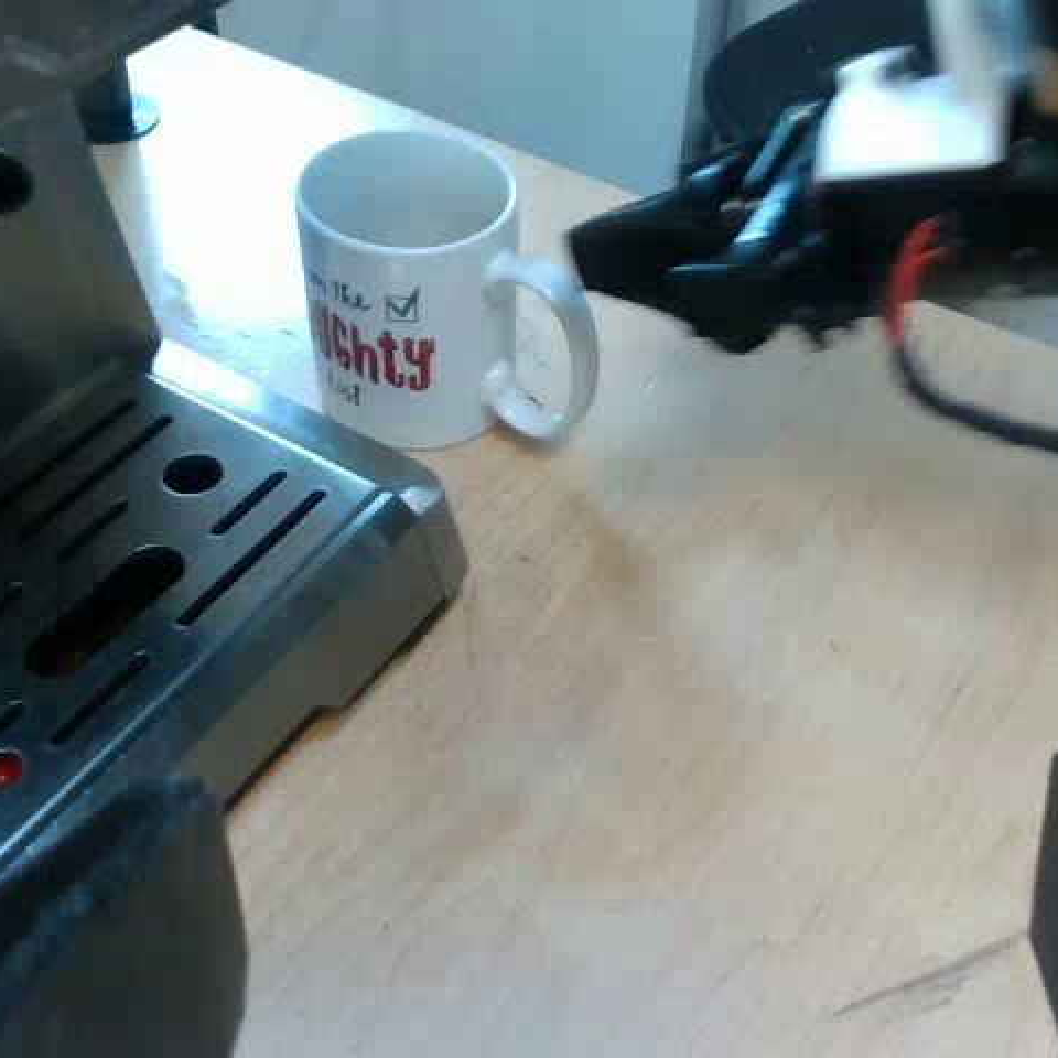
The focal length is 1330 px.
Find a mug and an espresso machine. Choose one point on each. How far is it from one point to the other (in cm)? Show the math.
Mug: at (406, 214), depth ≈ 52.4 cm
Espresso machine: at (148, 567), depth ≈ 40.5 cm
Gap across the image ≈ 15.0 cm
Depth gap = 52.4 - 40.5 = 11.9 cm
Total distance = √(gap across the image² + depth gap²) = √(15.0² + 11.9²) = 19.1 cm
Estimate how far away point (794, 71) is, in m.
1.066
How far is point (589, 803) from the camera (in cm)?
42.1
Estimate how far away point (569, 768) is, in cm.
42.9
